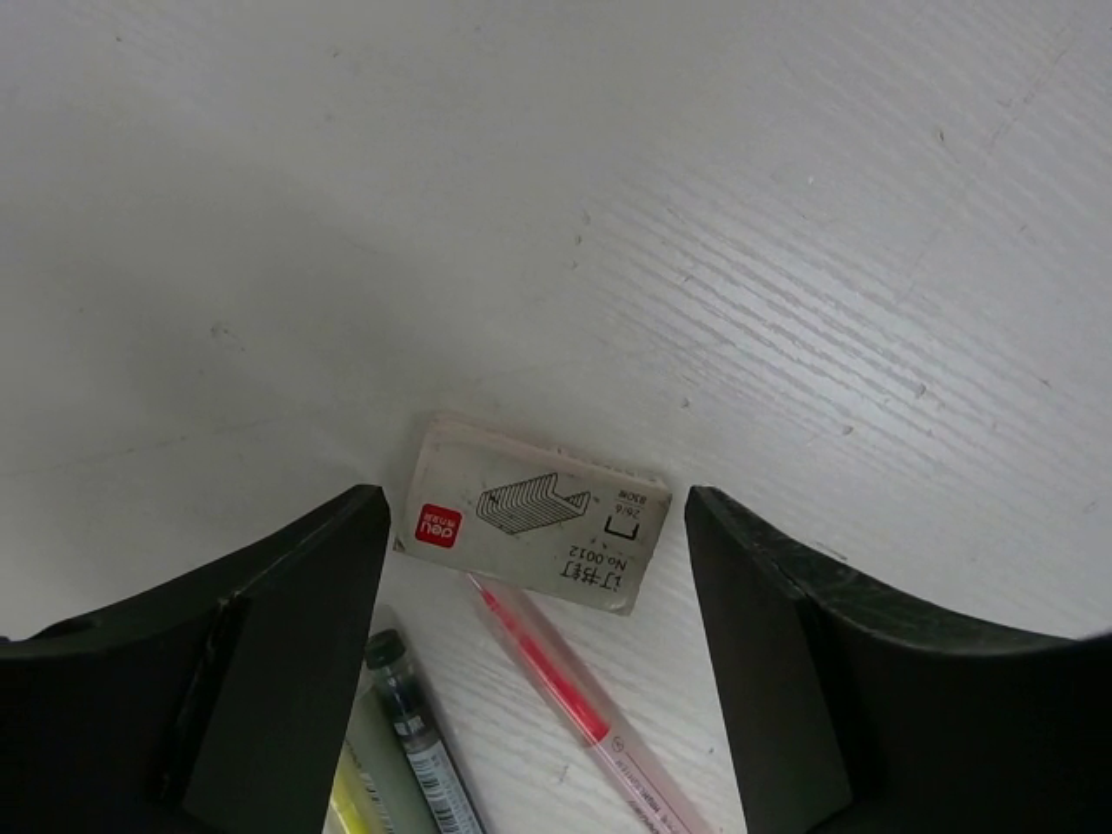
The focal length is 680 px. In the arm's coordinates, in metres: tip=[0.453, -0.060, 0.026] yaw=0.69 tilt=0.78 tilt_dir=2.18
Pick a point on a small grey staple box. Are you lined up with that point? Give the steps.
Small grey staple box: at (536, 536)
Going straight down, the gripper lands at: (534, 500)
Offset right in the image ≈ 0.001 m
Offset up in the image ≈ -0.007 m
Image right, in the arm's axes = (cos(yaw), sin(yaw)) = (cos(0.69), sin(0.69)) = (0.771, 0.637)
Image up, in the arm's axes = (-sin(yaw), cos(yaw)) = (-0.637, 0.771)
Move = offset right × image right + offset up × image up = 0.001 × (0.771, 0.637) + (-0.007) × (-0.637, 0.771) = (0.005, -0.005) m
Goal = tip + move = (0.453, -0.060) + (0.005, -0.005) = (0.458, -0.065) m
Length of the move = √(0.005² + (-0.005)²) = 0.007 m
Lined up (within 0.02 m)? 0.007 < 0.02, so yes
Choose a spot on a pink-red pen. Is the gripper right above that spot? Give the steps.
Pink-red pen: at (560, 675)
Going straight down, the gripper lands at: (534, 500)
Offset right in the image ≈ 0.006 m
Offset up in the image ≈ -0.046 m
Image right, in the arm's axes = (cos(yaw), sin(yaw)) = (cos(0.69), sin(0.69)) = (0.771, 0.637)
Image up, in the arm's axes = (-sin(yaw), cos(yaw)) = (-0.637, 0.771)
Move = offset right × image right + offset up × image up = 0.006 × (0.771, 0.637) + (-0.046) × (-0.637, 0.771) = (0.034, -0.032) m
Goal = tip + move = (0.453, -0.060) + (0.034, -0.032) = (0.487, -0.092) m
Length of the move = √(0.034² + (-0.032)²) = 0.047 m
Lined up (within 0.02 m)? 0.047 ≥ 0.02, so no
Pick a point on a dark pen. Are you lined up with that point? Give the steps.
Dark pen: at (414, 716)
Going straight down, the gripper lands at: (534, 500)
Offset right in the image ≈ -0.028 m
Offset up in the image ≈ -0.052 m
Image right, in the arm's axes = (cos(yaw), sin(yaw)) = (cos(0.69), sin(0.69)) = (0.771, 0.637)
Image up, in the arm's axes = (-sin(yaw), cos(yaw)) = (-0.637, 0.771)
Move = offset right × image right + offset up × image up = -0.028 × (0.771, 0.637) + (-0.052) × (-0.637, 0.771) = (0.012, -0.058) m
Goal = tip + move = (0.453, -0.060) + (0.012, -0.058) = (0.465, -0.118) m
Length of the move = √(0.012² + (-0.058)²) = 0.059 m
Lined up (within 0.02 m)? 0.059 ≥ 0.02, so no
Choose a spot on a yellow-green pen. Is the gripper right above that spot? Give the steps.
Yellow-green pen: at (357, 791)
Going straight down, the gripper lands at: (534, 500)
Offset right in the image ≈ -0.044 m
Offset up in the image ≈ -0.072 m
Image right, in the arm's axes = (cos(yaw), sin(yaw)) = (cos(0.69), sin(0.69)) = (0.771, 0.637)
Image up, in the arm's axes = (-sin(yaw), cos(yaw)) = (-0.637, 0.771)
Move = offset right × image right + offset up × image up = -0.044 × (0.771, 0.637) + (-0.072) × (-0.637, 0.771) = (0.012, -0.084) m
Goal = tip + move = (0.453, -0.060) + (0.012, -0.084) = (0.465, -0.144) m
Length of the move = √(0.012² + (-0.084)²) = 0.085 m
Lined up (within 0.02 m)? 0.085 ≥ 0.02, so no
